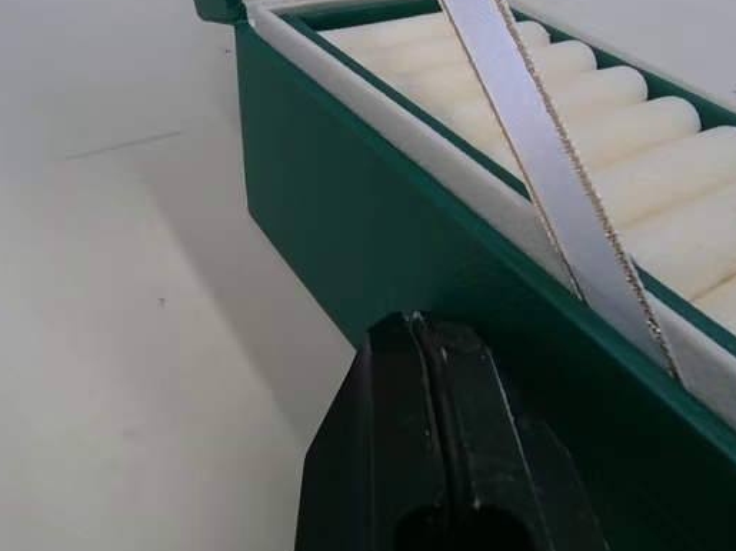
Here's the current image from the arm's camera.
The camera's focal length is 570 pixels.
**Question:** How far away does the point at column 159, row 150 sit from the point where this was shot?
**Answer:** Maybe 19.8 centimeters.

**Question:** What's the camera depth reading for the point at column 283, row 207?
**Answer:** I'd say 14.4 centimeters.

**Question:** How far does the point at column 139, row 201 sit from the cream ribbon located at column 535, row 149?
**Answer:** Roughly 14.1 centimeters.

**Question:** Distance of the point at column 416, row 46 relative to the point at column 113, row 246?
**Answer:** They're about 10.1 centimeters apart.

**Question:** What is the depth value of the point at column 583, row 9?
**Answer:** It's roughly 15.6 centimeters from the lens.

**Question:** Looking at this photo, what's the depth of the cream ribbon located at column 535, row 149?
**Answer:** The cream ribbon located at column 535, row 149 sits about 7.4 centimeters away.

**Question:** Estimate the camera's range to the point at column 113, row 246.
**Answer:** Maybe 16.3 centimeters.

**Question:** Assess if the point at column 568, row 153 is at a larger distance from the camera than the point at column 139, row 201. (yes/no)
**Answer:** No.

